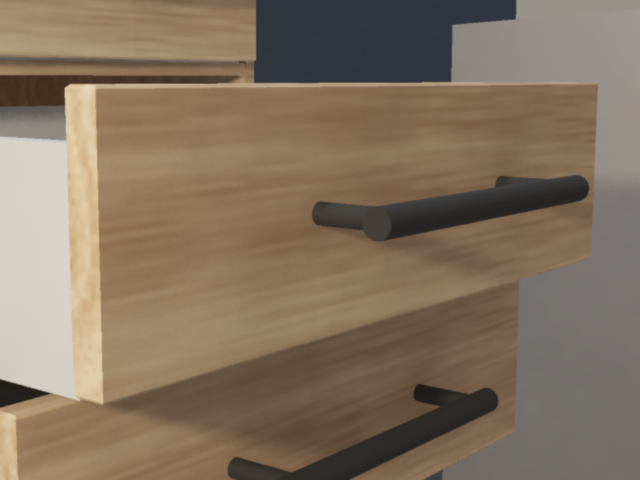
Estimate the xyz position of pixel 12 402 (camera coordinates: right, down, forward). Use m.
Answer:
(-0.169, 0.089, 0.610)

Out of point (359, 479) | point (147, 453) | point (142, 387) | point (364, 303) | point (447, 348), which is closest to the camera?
point (142, 387)

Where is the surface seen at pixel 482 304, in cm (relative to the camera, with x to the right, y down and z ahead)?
(7.9, 3.1, 54.1)

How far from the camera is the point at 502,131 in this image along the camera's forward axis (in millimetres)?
461

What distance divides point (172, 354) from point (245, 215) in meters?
0.049

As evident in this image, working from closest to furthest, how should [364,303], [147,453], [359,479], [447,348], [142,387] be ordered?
1. [142,387]
2. [147,453]
3. [364,303]
4. [359,479]
5. [447,348]

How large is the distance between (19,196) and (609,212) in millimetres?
730

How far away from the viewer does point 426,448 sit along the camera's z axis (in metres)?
0.512

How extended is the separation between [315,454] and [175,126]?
181 mm

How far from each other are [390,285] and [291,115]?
0.085m

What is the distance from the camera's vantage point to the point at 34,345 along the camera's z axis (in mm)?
318

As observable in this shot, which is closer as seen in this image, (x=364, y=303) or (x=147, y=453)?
(x=147, y=453)

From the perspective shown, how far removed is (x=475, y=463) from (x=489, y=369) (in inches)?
27.22

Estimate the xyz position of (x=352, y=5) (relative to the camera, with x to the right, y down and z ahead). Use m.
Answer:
(0.155, -1.118, 5.284)

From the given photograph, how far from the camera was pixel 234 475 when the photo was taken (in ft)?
1.312

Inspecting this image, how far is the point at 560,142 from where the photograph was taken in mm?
506

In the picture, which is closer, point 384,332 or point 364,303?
point 364,303

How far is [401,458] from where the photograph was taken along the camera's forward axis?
495mm

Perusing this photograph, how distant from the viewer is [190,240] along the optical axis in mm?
320

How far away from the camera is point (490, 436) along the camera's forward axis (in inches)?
22.08

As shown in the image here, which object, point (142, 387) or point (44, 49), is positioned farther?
point (44, 49)

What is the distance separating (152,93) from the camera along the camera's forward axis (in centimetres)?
30.3

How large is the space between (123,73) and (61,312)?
0.309 m
